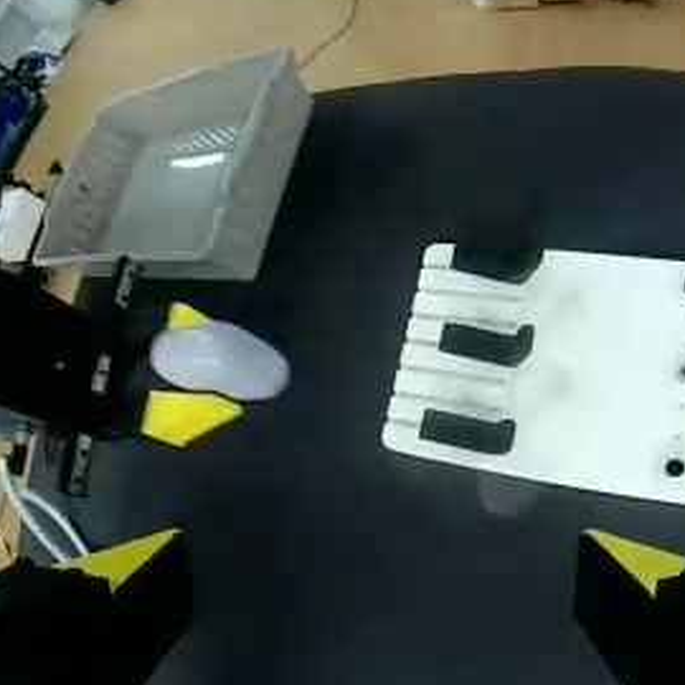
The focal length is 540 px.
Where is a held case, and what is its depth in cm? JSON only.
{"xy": [224, 358], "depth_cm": 20.3}
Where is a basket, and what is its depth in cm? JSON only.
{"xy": [171, 168], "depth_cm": 59.1}
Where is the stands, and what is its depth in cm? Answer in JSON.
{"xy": [483, 343], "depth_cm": 34.6}
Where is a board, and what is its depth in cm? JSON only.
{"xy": [638, 397], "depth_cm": 31.5}
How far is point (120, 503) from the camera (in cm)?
47.2
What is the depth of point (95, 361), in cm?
25.4
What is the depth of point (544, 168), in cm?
39.4
